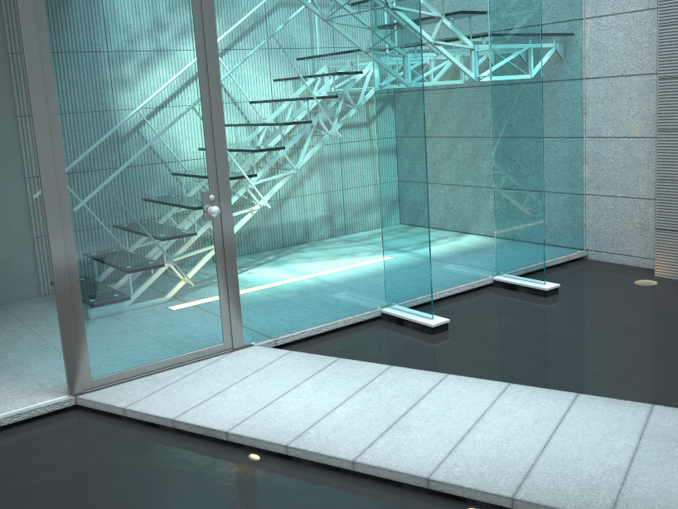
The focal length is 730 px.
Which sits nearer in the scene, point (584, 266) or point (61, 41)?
point (61, 41)

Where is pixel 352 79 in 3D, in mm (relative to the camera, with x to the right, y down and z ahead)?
(73, -933, 3879)

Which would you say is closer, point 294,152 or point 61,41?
point 61,41

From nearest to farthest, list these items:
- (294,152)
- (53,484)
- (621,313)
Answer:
(53,484) < (294,152) < (621,313)

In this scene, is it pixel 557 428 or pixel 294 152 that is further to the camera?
pixel 294 152

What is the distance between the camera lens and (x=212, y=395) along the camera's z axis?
10.2ft

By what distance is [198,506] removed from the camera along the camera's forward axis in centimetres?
237

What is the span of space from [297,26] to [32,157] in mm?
2229

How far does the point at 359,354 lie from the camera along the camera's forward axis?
3.66 meters

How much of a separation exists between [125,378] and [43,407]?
373mm

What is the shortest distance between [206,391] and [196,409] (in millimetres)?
176

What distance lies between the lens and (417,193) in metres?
3.85

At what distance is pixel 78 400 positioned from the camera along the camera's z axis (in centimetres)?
317

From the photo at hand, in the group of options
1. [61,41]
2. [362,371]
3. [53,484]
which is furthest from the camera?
[362,371]

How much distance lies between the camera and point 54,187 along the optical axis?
302cm

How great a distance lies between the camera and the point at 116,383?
3300mm

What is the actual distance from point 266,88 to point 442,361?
1.57m

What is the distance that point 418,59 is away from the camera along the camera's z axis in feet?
12.0

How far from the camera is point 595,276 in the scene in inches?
190

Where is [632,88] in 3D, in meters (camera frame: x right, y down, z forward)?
(1.92, -1.09, 4.81)

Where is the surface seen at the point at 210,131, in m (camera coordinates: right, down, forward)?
(-0.60, -0.58, 3.42)

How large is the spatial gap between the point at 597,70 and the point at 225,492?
3895 mm

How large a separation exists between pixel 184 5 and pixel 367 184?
1.37m
